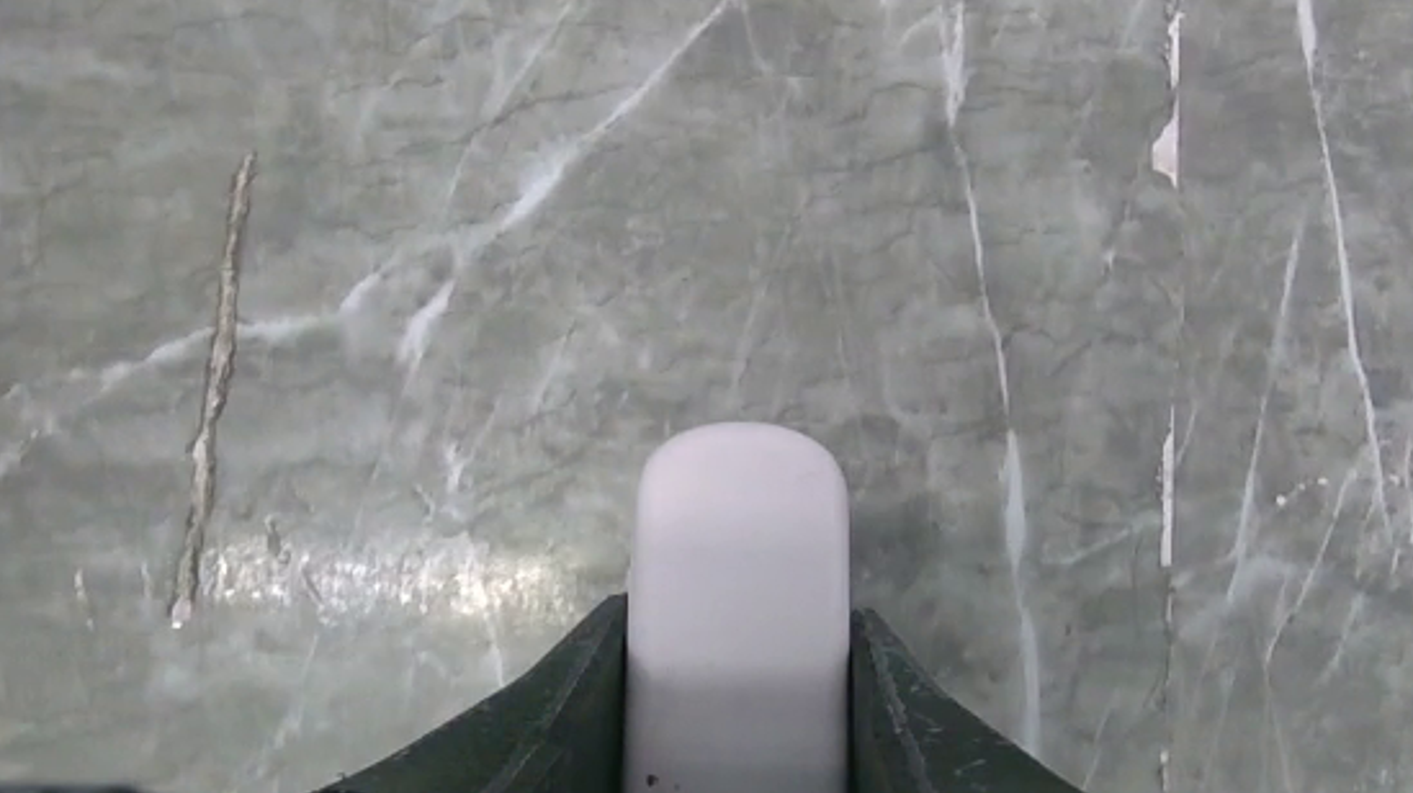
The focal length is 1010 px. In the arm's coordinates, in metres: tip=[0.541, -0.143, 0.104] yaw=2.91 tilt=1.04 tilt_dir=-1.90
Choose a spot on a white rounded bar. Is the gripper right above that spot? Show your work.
White rounded bar: pixel (737, 529)
Going straight down, the gripper lands at: (749, 628)
Error right in the image: about -0.006 m
Error up in the image: about 0.011 m
Image right, in the arm's axes = (cos(yaw), sin(yaw)) = (cos(2.91), sin(2.91)) = (-0.973, 0.230)
Image up, in the arm's axes = (-sin(yaw), cos(yaw)) = (-0.230, -0.973)
Move = error right * image right + error up * image up = -0.006 * (-0.973, 0.230) + 0.011 * (-0.230, -0.973) = (0.003, -0.012) m
Target = tip + move = (0.541, -0.143) + (0.003, -0.012) = (0.544, -0.155) m
Length of the move = sqrt(0.003^2 + (-0.012)^2) = 0.012 m
Lined up (within 0.02 m)? 0.012 < 0.02, so yes
